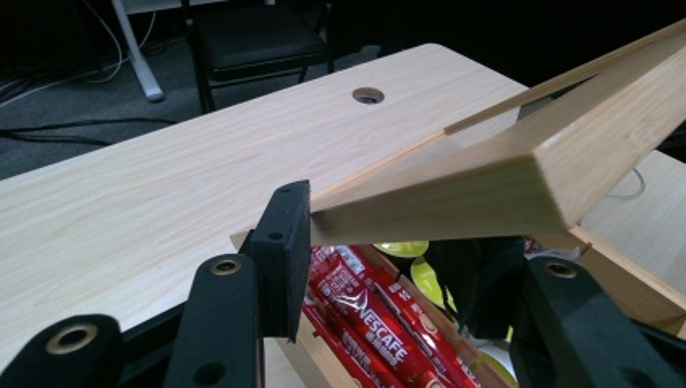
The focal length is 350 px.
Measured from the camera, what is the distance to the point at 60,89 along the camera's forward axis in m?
1.630

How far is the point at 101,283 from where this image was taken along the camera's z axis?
300 millimetres

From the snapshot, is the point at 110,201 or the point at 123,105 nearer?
the point at 110,201

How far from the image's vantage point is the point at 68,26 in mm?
1369

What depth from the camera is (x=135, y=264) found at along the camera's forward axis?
1.032 feet

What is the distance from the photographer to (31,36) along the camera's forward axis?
1384 millimetres

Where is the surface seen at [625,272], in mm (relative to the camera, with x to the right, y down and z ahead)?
(206, 57, 254)

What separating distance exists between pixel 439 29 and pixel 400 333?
1.466 meters

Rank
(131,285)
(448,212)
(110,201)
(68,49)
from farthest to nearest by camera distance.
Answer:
(68,49)
(110,201)
(131,285)
(448,212)

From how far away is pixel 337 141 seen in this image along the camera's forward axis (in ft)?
1.498

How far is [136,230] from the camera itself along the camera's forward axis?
341mm

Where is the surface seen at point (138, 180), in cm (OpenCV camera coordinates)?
(-22.7, -1.6, 38.7)

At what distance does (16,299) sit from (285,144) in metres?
0.293

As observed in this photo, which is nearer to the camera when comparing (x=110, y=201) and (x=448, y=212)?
(x=448, y=212)

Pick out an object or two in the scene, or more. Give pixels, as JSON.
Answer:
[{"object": "lid", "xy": [486, 177]}]

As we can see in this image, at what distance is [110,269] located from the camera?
1.017ft

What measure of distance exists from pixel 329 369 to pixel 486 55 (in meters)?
1.309

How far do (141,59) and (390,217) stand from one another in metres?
2.089
